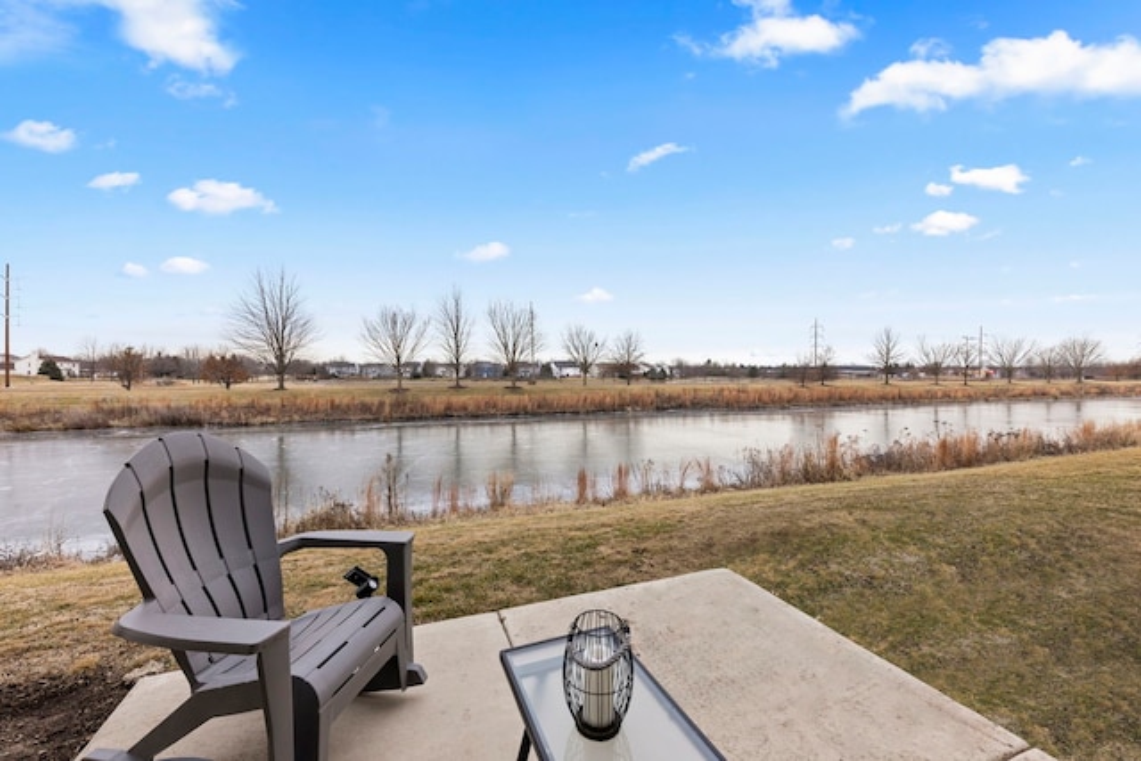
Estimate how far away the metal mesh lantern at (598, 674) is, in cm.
116.6
